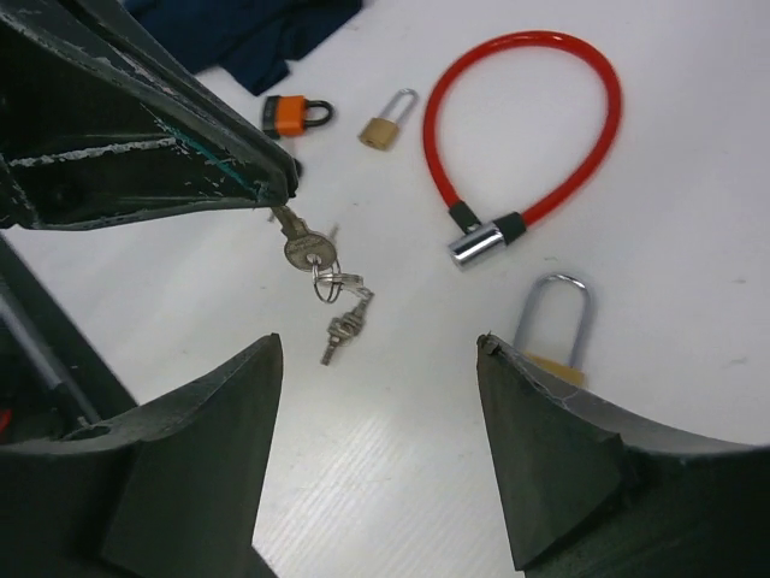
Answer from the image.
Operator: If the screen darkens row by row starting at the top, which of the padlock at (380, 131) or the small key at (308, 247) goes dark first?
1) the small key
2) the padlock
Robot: 2) the padlock
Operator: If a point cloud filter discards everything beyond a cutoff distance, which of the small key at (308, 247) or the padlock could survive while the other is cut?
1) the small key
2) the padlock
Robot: 1) the small key
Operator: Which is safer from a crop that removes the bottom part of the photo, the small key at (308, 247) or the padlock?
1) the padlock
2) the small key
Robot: 1) the padlock
